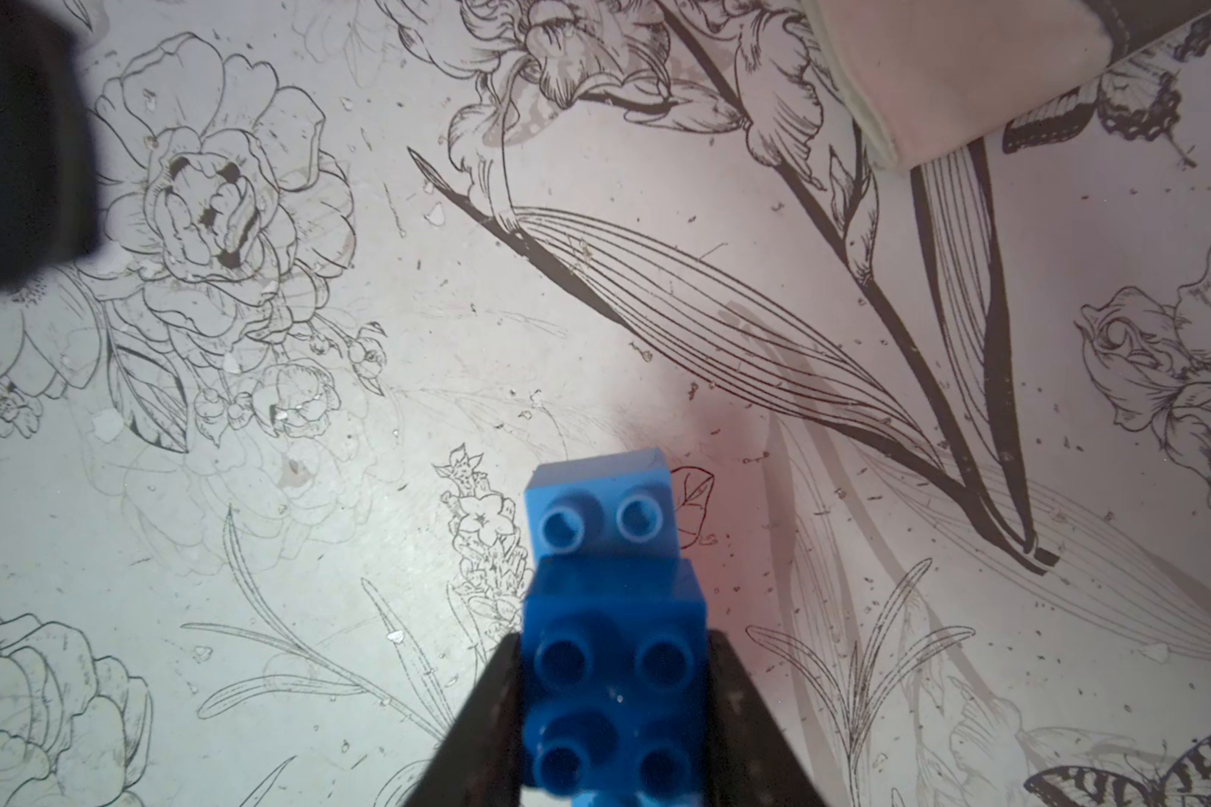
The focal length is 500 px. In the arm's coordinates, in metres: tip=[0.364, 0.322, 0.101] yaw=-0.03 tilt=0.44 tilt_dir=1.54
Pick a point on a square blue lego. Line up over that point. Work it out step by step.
Square blue lego: at (597, 503)
Going straight down, the gripper lands at: (616, 661)
Gap right in the picture ≈ -0.004 m
Gap up in the picture ≈ 0.027 m
Picture right, in the arm's axes = (cos(yaw), sin(yaw)) = (cos(-0.03), sin(-0.03)) = (1.000, -0.030)
Picture up, in the arm's axes = (-sin(yaw), cos(yaw)) = (0.030, 1.000)
Move = gap right * picture right + gap up * picture up = -0.004 * (1.000, -0.030) + 0.027 * (0.030, 1.000) = (-0.003, 0.027) m
Goal = tip + move = (0.364, 0.322) + (-0.003, 0.027) = (0.361, 0.349) m
Distance to move = sqrt((-0.003)^2 + 0.027^2) = 0.027 m
Already lined up (within 0.02 m)? 0.027 >= 0.02, so no
